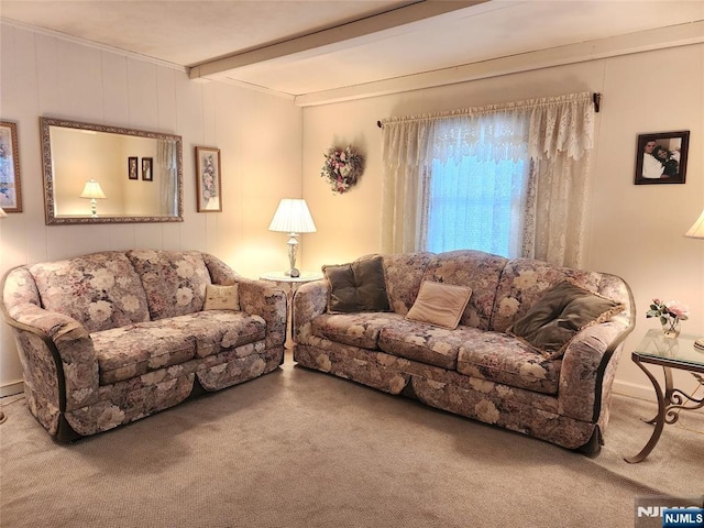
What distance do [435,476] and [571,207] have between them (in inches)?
87.2

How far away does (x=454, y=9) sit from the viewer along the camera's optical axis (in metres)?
2.49

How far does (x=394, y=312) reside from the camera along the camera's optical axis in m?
3.88

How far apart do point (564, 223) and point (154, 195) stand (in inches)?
127

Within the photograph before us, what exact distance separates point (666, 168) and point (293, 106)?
11.3 ft

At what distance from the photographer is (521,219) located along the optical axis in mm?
3652

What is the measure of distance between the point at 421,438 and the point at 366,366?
77 cm

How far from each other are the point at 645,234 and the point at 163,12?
3412mm

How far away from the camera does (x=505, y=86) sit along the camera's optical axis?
3713 millimetres

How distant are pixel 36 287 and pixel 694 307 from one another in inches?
169

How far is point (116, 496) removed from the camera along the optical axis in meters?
2.10

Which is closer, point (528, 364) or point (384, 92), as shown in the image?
point (528, 364)

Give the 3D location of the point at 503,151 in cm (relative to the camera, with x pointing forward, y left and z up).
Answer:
(369, -119, 88)

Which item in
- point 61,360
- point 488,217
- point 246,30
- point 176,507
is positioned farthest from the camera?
point 488,217

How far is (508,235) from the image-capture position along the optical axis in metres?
3.75

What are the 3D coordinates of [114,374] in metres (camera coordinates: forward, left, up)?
(2.66, 1.34, -0.63)

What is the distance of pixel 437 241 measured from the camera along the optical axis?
164 inches

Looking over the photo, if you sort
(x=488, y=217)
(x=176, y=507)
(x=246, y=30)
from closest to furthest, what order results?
1. (x=176, y=507)
2. (x=246, y=30)
3. (x=488, y=217)

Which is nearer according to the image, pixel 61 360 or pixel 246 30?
pixel 61 360

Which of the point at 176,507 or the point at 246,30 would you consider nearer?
the point at 176,507

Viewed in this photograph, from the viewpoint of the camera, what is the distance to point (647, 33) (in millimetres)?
2977

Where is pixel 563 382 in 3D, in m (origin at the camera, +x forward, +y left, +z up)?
(2.53, -1.14, -0.64)

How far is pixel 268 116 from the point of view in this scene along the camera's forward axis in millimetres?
4734
